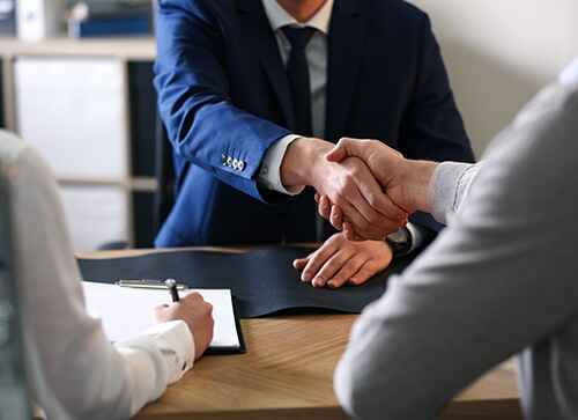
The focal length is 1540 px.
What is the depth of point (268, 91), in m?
2.712
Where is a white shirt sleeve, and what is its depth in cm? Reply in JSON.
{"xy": [156, 351], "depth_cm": 187.7}
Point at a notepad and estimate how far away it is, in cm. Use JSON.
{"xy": [140, 311], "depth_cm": 209.5}
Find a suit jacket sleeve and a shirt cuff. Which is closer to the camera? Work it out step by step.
Suit jacket sleeve: at (432, 116), depth ≈ 275.8 cm
Shirt cuff: at (171, 347), depth ≈ 190.9 cm
Depths: 190.9 < 275.8
Closer to the camera: shirt cuff
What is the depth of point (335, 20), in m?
2.765
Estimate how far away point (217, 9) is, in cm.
269.6
